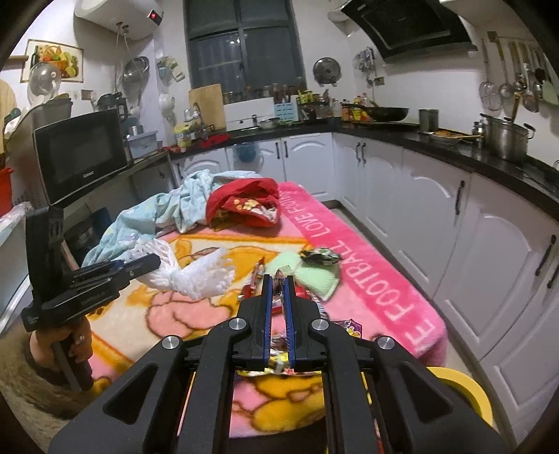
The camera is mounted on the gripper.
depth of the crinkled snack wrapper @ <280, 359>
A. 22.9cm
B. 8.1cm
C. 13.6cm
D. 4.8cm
A
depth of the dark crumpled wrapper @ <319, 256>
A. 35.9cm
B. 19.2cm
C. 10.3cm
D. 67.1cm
A
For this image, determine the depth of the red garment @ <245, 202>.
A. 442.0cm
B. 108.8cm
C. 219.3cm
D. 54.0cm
D
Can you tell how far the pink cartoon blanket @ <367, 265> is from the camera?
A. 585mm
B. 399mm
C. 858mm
B
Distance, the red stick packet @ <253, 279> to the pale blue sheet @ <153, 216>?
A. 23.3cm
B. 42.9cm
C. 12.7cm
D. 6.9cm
B
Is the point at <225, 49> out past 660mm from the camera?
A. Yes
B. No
A
